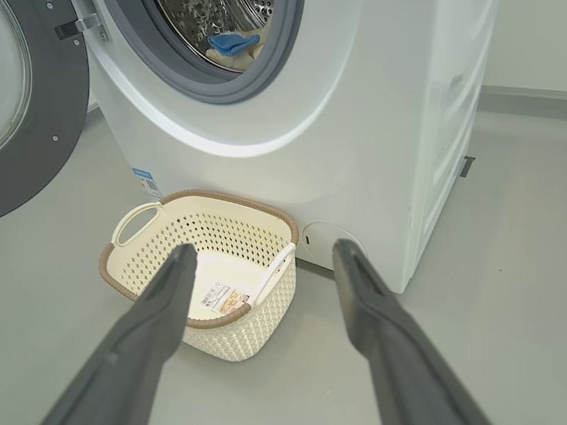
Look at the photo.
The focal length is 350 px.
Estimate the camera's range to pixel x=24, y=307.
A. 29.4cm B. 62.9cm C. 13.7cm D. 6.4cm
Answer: B
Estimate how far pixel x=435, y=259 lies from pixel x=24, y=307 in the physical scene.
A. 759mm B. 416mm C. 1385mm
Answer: A
